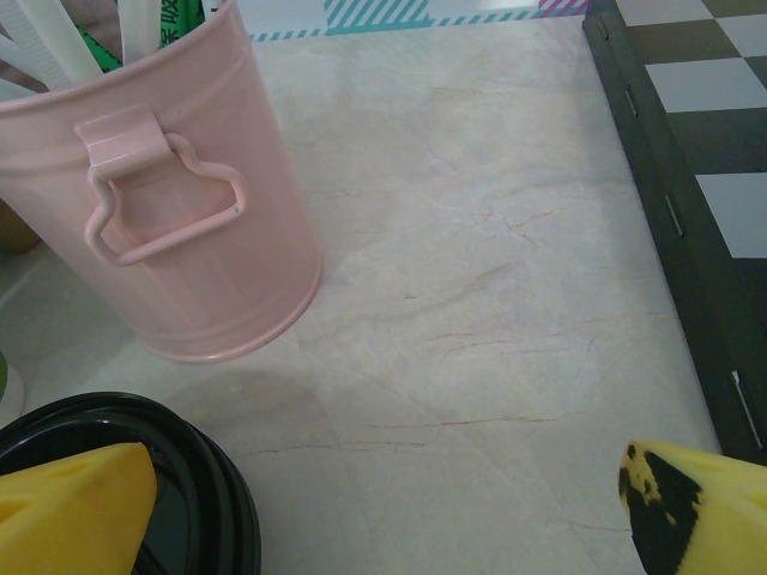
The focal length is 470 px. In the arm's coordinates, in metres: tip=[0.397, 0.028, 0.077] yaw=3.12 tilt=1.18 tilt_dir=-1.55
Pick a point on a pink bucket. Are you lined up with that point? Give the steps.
Pink bucket: pixel (180, 216)
Where the gripper would land if it went straight down: (409, 545)
Gap right in the image ≈ -0.059 m
Gap up in the image ≈ 0.073 m
Image right, in the arm's axes = (cos(yaw), sin(yaw)) = (cos(3.12), sin(3.12)) = (-1.000, 0.022)
Image up, in the arm's axes = (-sin(yaw), cos(yaw)) = (-0.022, -1.000)
Move = gap right × image right + gap up × image up = -0.059 × (-1.000, 0.022) + 0.073 × (-0.022, -1.000) = (0.057, -0.074) m
New position = tip + move = (0.397, 0.028) + (0.057, -0.074) = (0.454, -0.046) m
Length of the move = √(0.057² + (-0.074)²) = 0.093 m
Lined up (within 0.02 m)? 0.093 ≥ 0.02, so no
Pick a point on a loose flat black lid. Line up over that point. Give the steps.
Loose flat black lid: pixel (119, 419)
Where the gripper would land if it went straight down: (409, 545)
Gap right in the image ≈ -0.076 m
Gap up in the image ≈ 0.023 m
Image right, in the arm's axes = (cos(yaw), sin(yaw)) = (cos(3.12), sin(3.12)) = (-1.000, 0.022)
Image up, in the arm's axes = (-sin(yaw), cos(yaw)) = (-0.022, -1.000)
Move = gap right × image right + gap up × image up = -0.076 × (-1.000, 0.022) + 0.023 × (-0.022, -1.000) = (0.075, -0.025) m
New position = tip + move = (0.397, 0.028) + (0.075, -0.025) = (0.472, 0.003) m
Length of the move = √(0.075² + (-0.025)²) = 0.079 m
Lined up already (within 0.02 m)? 0.079 ≥ 0.02, so no
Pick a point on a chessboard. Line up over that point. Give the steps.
Chessboard: pixel (707, 144)
Where the gripper would land if it went straight down: (409, 545)
Gap right in the image ≈ 0.121 m
Gap up in the image ≈ 0.123 m
Image right, in the arm's axes = (cos(yaw), sin(yaw)) = (cos(3.12), sin(3.12)) = (-1.000, 0.022)
Image up, in the arm's axes = (-sin(yaw), cos(yaw)) = (-0.022, -1.000)
Move = gap right × image right + gap up × image up = 0.121 × (-1.000, 0.022) + 0.123 × (-0.022, -1.000) = (-0.124, -0.120) m
New position = tip + move = (0.397, 0.028) + (-0.124, -0.120) = (0.273, -0.092) m
Length of the move = √((-0.124)² + (-0.120)²) = 0.173 m
Lined up already (within 0.02 m)? 0.173 ≥ 0.02, so no
